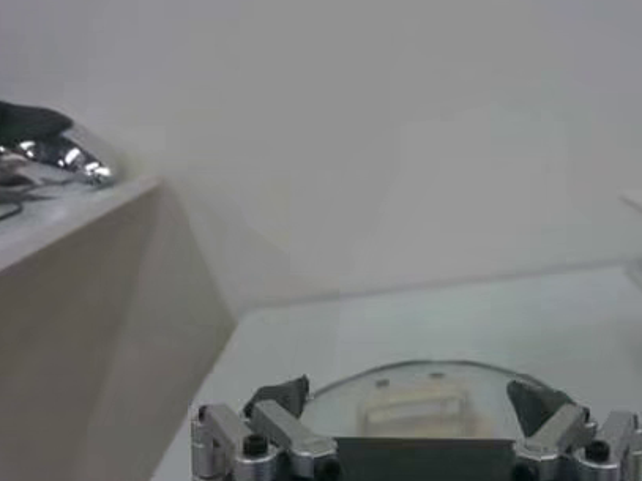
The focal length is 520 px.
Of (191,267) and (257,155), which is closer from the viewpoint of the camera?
(257,155)

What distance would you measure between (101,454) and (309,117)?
2.090 feet

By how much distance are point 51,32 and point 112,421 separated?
1.824 feet

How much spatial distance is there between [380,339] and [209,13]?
427 millimetres

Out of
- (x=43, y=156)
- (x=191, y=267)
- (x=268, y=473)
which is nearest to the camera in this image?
(x=268, y=473)

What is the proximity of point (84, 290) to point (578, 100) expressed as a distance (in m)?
0.705

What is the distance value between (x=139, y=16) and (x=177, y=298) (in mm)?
361

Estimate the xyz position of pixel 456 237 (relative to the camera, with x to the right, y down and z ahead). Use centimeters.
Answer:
(17.9, -0.4, 66.8)

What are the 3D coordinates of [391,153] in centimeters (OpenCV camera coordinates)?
(9.0, -10.8, 64.9)

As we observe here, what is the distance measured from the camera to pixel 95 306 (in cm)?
78.1

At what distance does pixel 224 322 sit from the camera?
0.759 m

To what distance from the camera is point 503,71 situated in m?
0.599

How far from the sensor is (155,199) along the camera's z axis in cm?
71.6

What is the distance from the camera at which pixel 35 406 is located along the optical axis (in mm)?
854

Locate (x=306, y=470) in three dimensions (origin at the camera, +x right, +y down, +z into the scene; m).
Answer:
(-0.004, 0.066, 0.147)

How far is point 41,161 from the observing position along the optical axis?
64.0 cm

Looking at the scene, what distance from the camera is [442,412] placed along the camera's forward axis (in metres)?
0.379

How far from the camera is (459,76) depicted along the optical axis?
0.609 metres

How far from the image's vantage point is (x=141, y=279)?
2.484ft

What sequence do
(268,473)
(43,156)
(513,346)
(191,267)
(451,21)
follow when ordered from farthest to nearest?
(191,267) > (43,156) > (451,21) > (513,346) > (268,473)

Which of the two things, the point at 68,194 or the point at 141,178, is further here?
the point at 141,178

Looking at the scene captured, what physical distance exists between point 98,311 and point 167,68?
0.357m

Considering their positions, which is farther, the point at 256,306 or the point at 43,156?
the point at 256,306
